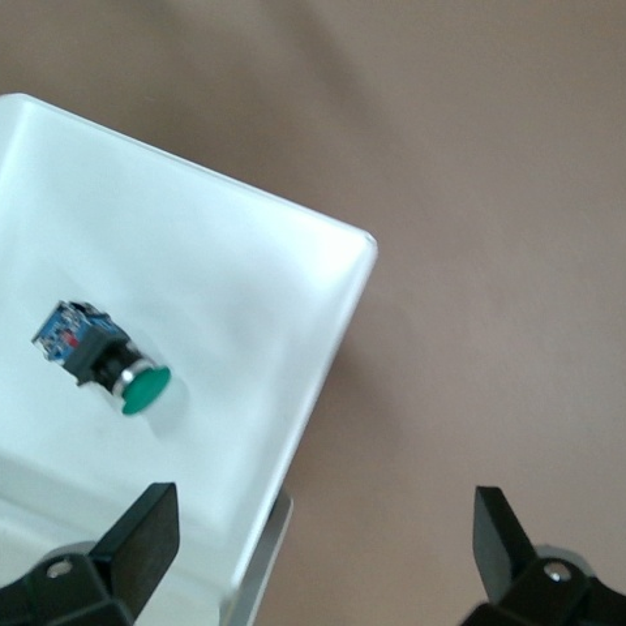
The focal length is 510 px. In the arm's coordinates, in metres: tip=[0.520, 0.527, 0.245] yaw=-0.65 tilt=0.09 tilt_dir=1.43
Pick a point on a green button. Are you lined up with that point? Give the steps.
Green button: at (148, 385)
Where the gripper would land: (362, 377)
Error right in the image ≈ -0.129 m
Error up in the image ≈ 0.013 m
Image right, in the arm's axes = (cos(yaw), sin(yaw)) = (cos(-0.65), sin(-0.65)) = (0.796, -0.605)
Image up, in the arm's axes = (-sin(yaw), cos(yaw)) = (0.605, 0.796)
Move = error right × image right + error up × image up = -0.129 × (0.796, -0.605) + 0.013 × (0.605, 0.796) = (-0.095, 0.088) m
New position = tip + move = (0.520, 0.527) + (-0.095, 0.088) = (0.425, 0.615) m
Distance to move = √((-0.095)² + 0.088²) = 0.129 m
Lined up (within 0.02 m)? 0.129 ≥ 0.02, so no
